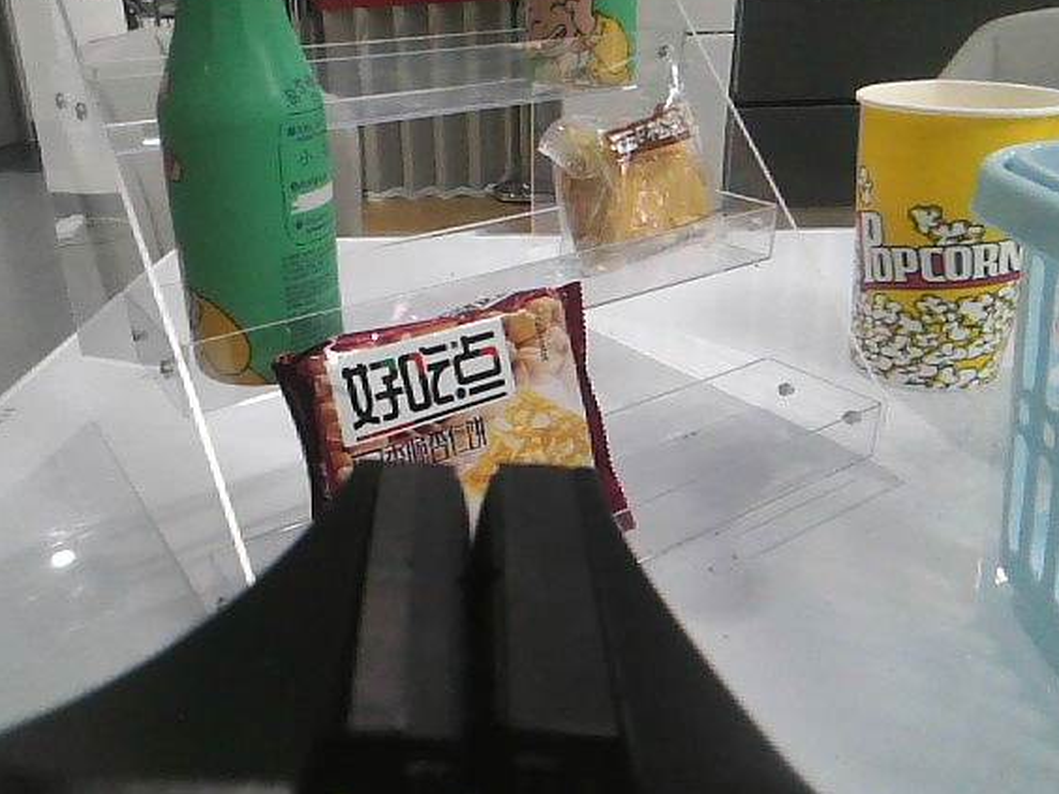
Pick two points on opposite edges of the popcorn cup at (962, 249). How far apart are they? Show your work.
True size: about 19.3 cm
Edge pixels: (960, 388), (966, 82)
Size in the image = sqrt((966 - 960)^2 + (388 - 82)^2) = 306 px
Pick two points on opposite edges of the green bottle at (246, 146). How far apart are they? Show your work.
True size: about 6.3 cm
Edge pixels: (163, 158), (325, 135)
Size in the image = sqrt((325 - 163)^2 + (158 - 135)^2) = 164 px
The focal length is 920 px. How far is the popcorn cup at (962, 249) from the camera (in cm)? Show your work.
Depth = focal length * true size / size in the image = 920 * 19.3 / 306 = 58.0 cm
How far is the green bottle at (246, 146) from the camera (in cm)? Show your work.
Depth = focal length * true size / size in the image = 920 * 6.3 / 164 = 35.3 cm
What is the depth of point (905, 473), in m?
0.491
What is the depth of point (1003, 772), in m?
0.312
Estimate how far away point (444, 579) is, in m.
0.091
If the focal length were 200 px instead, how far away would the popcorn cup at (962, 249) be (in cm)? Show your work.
Depth = focal length * true size / size in the image = 200 * 19.3 / 306 = 12.6 cm
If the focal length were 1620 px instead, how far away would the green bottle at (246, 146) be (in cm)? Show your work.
Depth = focal length * true size / size in the image = 1620 * 6.3 / 164 = 62.2 cm
